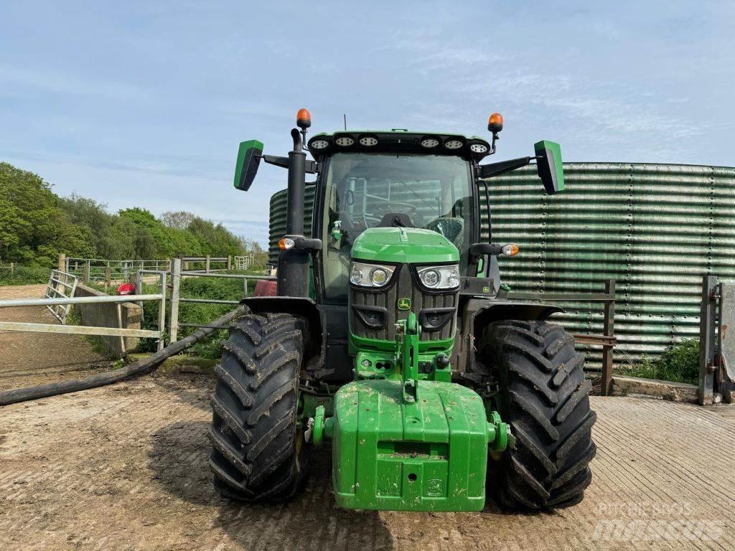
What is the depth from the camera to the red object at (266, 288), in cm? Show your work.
Edge pixels: (254, 288), (277, 288)
Physical size parallel to the image plane ~ 33.1 cm
Size in pixels = 277 - 254 = 23 px
Focal length ~ 580 px
Depth = focal length * physical size / size in pixels = 580 * 33.1 / 23 = 834.7 cm
